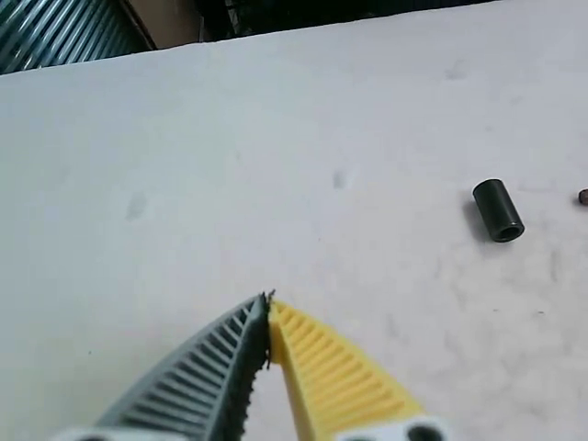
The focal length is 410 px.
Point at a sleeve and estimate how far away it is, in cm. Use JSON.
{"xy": [498, 211], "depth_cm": 23.3}
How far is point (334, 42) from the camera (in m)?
0.377
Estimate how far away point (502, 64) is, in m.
0.322
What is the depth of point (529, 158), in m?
0.266
